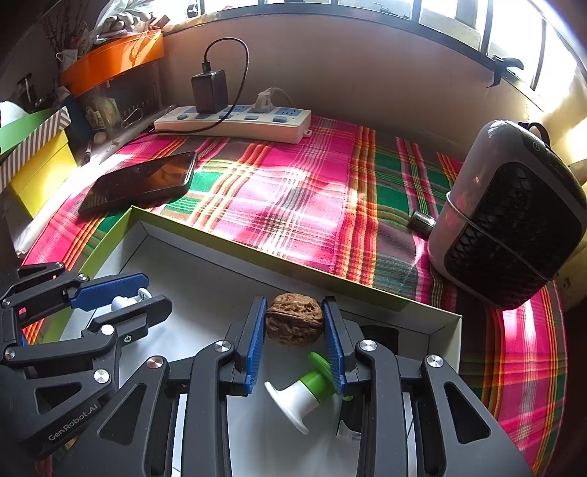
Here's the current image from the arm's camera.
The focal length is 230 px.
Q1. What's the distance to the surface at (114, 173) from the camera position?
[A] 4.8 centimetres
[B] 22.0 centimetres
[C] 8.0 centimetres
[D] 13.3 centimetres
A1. B

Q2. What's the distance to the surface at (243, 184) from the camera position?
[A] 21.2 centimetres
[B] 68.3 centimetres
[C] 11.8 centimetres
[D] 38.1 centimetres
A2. A

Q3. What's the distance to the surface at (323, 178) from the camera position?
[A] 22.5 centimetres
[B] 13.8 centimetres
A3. A

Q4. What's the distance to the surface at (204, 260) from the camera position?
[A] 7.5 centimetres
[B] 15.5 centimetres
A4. B

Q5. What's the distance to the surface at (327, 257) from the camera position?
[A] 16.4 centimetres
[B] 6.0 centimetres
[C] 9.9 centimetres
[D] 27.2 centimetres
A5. A

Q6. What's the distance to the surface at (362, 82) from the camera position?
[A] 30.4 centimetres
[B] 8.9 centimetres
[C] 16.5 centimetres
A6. A

